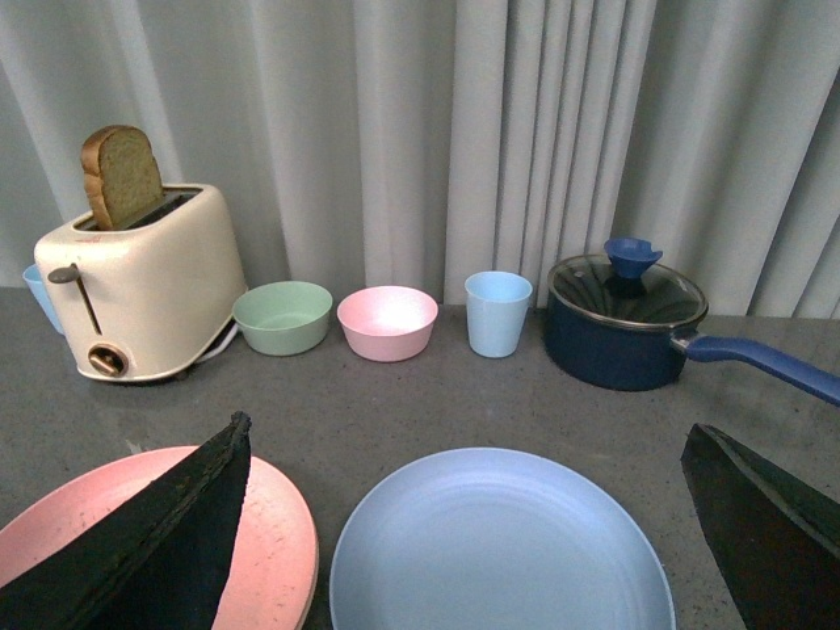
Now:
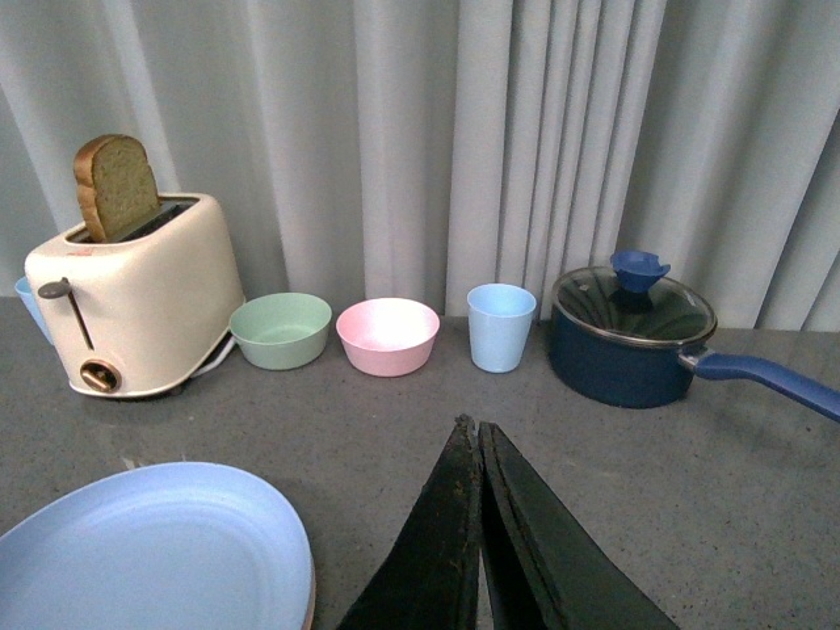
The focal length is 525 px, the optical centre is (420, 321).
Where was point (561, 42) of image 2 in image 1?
[555, 34]
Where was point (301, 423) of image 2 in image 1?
[303, 406]
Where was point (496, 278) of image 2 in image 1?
[494, 266]
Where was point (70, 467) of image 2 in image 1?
[79, 448]
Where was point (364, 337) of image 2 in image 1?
[364, 324]
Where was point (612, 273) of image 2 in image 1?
[607, 261]
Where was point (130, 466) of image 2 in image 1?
[138, 447]
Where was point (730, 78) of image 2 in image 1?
[721, 69]
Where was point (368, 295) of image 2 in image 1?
[368, 283]
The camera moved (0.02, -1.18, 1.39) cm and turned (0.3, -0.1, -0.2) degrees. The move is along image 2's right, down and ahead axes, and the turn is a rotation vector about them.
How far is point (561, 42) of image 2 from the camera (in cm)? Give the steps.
In image 1: (555, 34)
Lens distortion: small
Without the rotation = (555, 34) rotated by (-0.3, 0.1, 0.2) degrees = (557, 38)
Disparity in x = 557 − 561 = -4 px, too small to triangulate
Depth by eye ≈ 50.5 cm
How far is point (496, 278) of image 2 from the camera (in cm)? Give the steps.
In image 1: (494, 266)
Lens distortion: small
Without the rotation = (494, 266) rotated by (-0.3, 0.1, 0.2) degrees = (495, 269)
Disparity in y = 269 − 278 = -9 px, too small to triangulate
Depth by eye ≈ 65.8 cm
